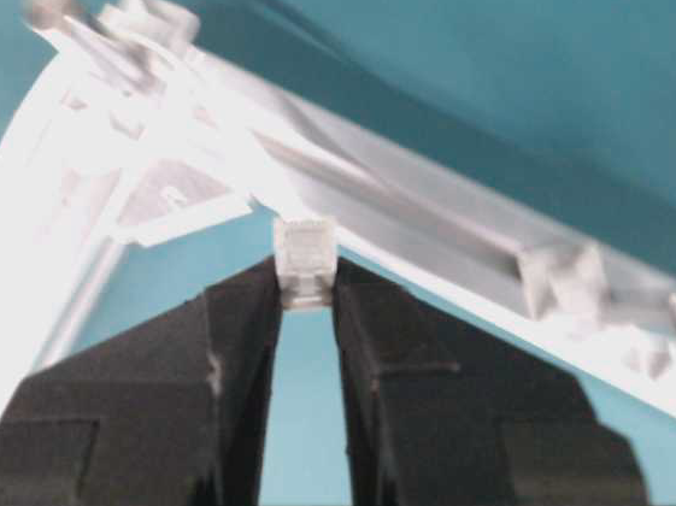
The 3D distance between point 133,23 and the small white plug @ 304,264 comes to 3.9 inches.
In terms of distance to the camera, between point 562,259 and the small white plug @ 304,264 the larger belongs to point 562,259.
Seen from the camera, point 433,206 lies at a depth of 8.4 inches.
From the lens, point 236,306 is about 4.3 inches away.
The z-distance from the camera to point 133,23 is 8.2 inches.
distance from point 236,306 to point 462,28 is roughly 6.4 inches
